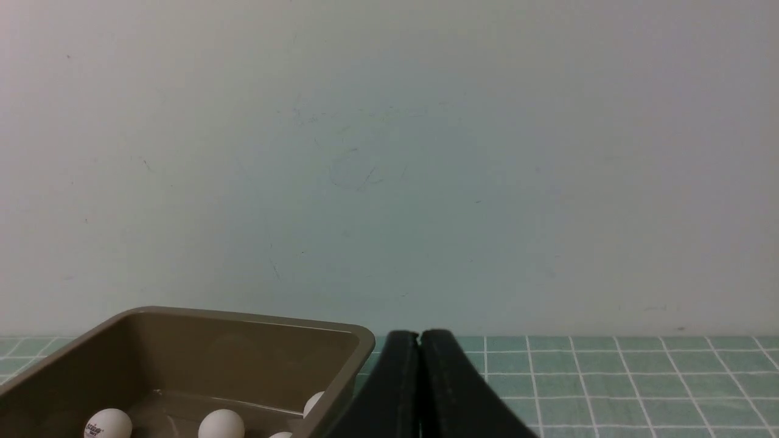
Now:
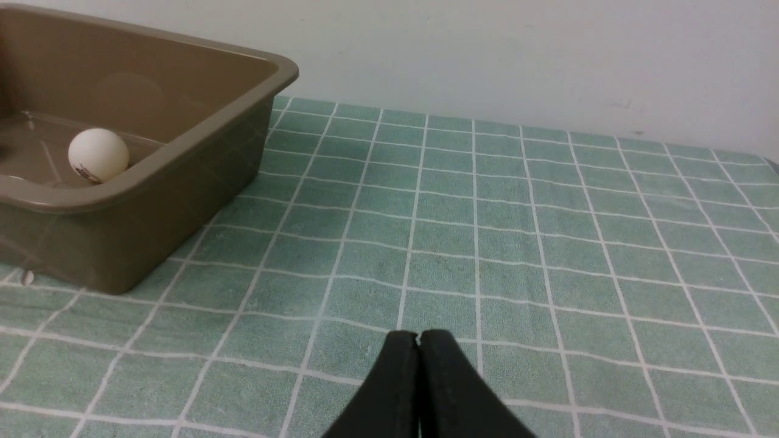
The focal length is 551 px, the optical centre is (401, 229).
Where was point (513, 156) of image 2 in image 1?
[569, 372]
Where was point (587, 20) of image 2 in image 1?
[607, 247]
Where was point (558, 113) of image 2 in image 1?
[602, 321]
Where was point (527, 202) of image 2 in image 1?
[589, 423]
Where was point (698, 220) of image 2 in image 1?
[753, 422]
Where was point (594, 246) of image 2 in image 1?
out of view
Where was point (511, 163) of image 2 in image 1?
[568, 381]
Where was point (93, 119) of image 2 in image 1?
[211, 391]
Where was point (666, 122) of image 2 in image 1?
[703, 318]
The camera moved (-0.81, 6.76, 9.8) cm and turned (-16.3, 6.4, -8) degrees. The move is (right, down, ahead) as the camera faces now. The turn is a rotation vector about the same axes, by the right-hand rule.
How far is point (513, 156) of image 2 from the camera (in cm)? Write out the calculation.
In image 1: (569, 372)
Lens distortion: small
With the camera's turn undone = (569, 372) rotated by (16.3, -6.4, 8) degrees = (489, 227)
Parallax in y = 227 − 156 = 71 px
Pixels from centre = 227 − 229 = -2 px
Depth = (focal length × move down − pixels from centre × move ahead) / parallax = (551 × 6.76 − (-2) × 9.8) / 71 = (3724.76 − (-19.6)) / 71 = 3744.36 / 71 = 52.7 cm
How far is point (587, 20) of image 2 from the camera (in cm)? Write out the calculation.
In image 1: (607, 247)
Lens distortion: small
With the camera's turn undone = (607, 247) rotated by (16.3, -6.4, 8) degrees = (550, 114)
Parallax in y = 114 − 20 = 94 px
Pixels from centre = 114 − 229 = -115 px
Depth = (focal length × move down − pixels from centre × move ahead) / parallax = (551 × 6.76 − (-115) × 9.8) / 94 = (3724.76 − (-1127)) / 94 = 4851.76 / 94 = 51.6 cm
